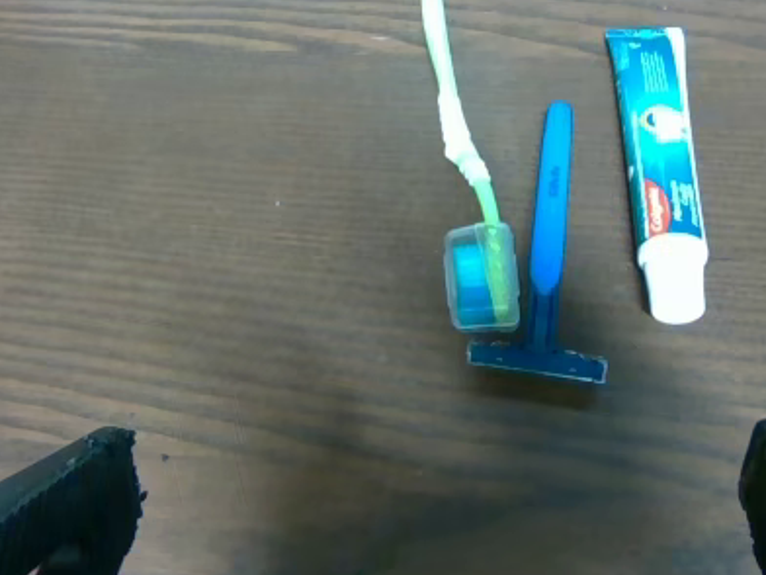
Would the toothpaste tube survive a crop that discards everything to the right of the gripper?
No.

A puck slides from the toothpaste tube horizontally toward the left border of the image. Will it go over the image's central vertical line?
Yes.

